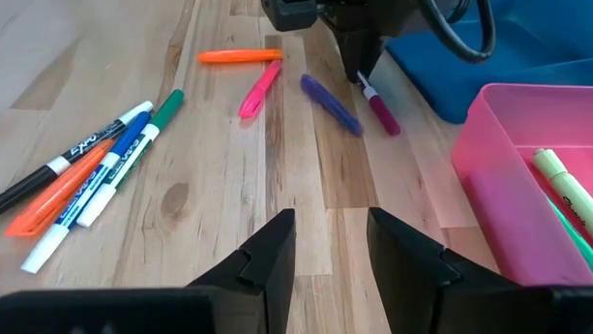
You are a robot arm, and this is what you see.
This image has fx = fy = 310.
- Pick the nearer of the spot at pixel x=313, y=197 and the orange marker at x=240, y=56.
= spot at pixel x=313, y=197
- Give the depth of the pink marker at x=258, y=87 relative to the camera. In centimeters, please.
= 29.9
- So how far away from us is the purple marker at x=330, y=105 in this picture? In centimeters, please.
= 29.8
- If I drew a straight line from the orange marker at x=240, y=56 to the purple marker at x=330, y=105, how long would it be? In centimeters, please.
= 10.9
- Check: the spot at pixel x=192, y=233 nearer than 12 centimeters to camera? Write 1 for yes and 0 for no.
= 0
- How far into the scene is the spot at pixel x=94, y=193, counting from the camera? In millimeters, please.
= 220
